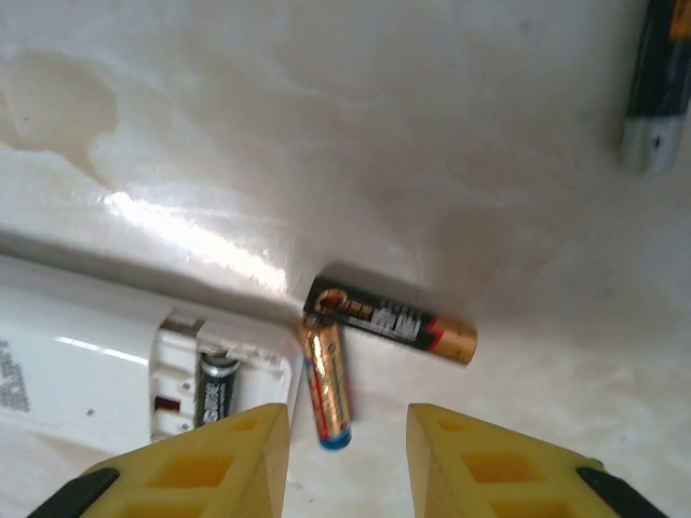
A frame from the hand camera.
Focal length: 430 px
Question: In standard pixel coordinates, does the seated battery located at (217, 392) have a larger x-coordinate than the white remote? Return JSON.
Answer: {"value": "yes"}

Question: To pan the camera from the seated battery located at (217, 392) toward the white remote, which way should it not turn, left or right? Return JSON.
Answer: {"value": "right"}

